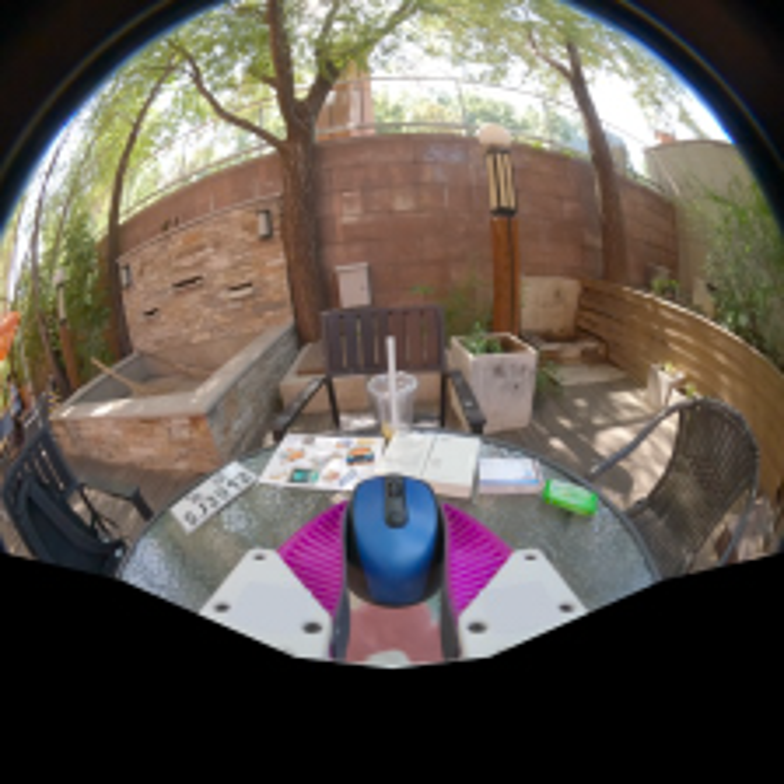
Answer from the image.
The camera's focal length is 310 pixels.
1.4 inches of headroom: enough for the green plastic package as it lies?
yes
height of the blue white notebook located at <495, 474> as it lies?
0.9 inches
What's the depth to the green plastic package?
14.7 inches
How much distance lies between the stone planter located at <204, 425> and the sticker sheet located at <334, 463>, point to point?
51.6 inches
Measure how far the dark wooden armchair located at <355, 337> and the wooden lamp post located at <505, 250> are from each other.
54.8 inches
